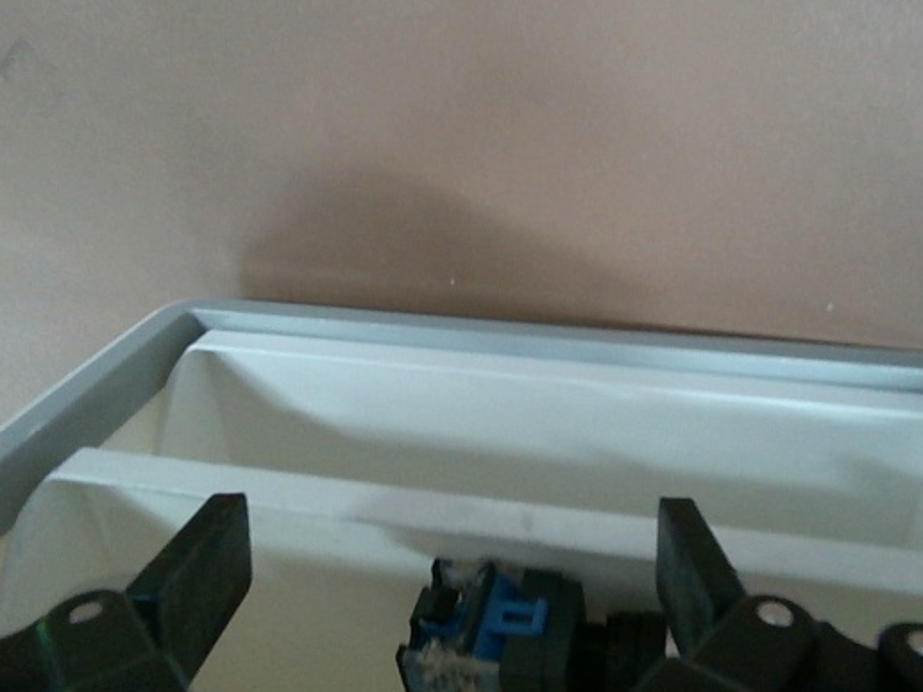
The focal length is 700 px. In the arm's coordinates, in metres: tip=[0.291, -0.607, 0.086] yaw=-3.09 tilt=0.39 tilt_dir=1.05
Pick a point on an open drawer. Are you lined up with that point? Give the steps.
Open drawer: pixel (582, 353)
Going straight down, the gripper lands at: (457, 527)
Offset right in the image ≈ 0.022 m
Offset up in the image ≈ 0.008 m
Image right, in the arm's axes = (cos(yaw), sin(yaw)) = (cos(-3.09), sin(-3.09)) = (-0.999, -0.052)
Image up, in the arm's axes = (-sin(yaw), cos(yaw)) = (0.052, -0.999)
Move = offset right × image right + offset up × image up = 0.022 × (-0.999, -0.052) + 0.008 × (0.052, -0.999) = (-0.022, -0.009) m
Goal = tip + move = (0.291, -0.607) + (-0.022, -0.009) = (0.269, -0.616) m
Distance to move = √((-0.022)² + (-0.009)²) = 0.024 m
Lined up (within 0.02 m)? 0.024 ≥ 0.02, so no
